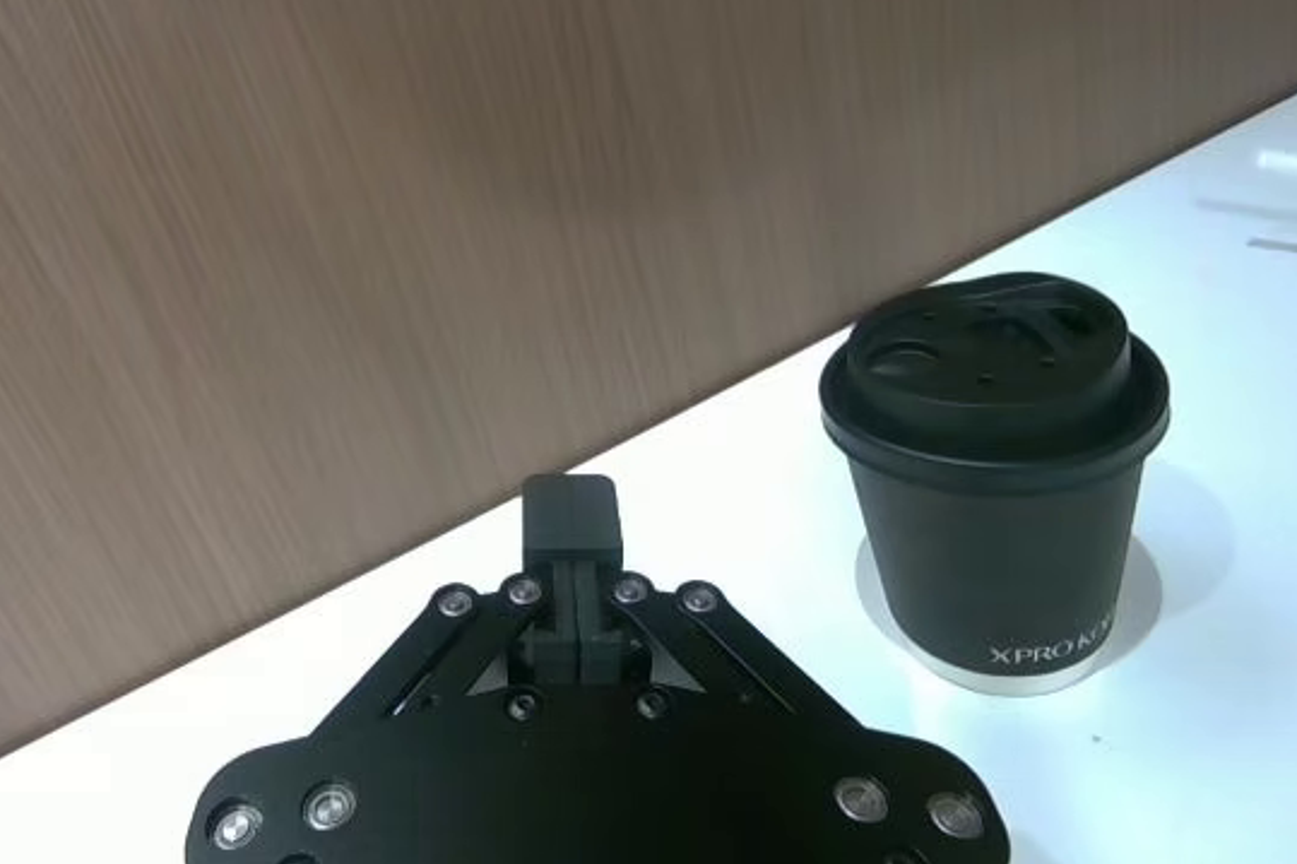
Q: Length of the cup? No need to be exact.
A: About 0.11 metres
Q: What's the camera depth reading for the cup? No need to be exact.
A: About 0.23 metres
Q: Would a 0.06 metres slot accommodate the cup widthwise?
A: No
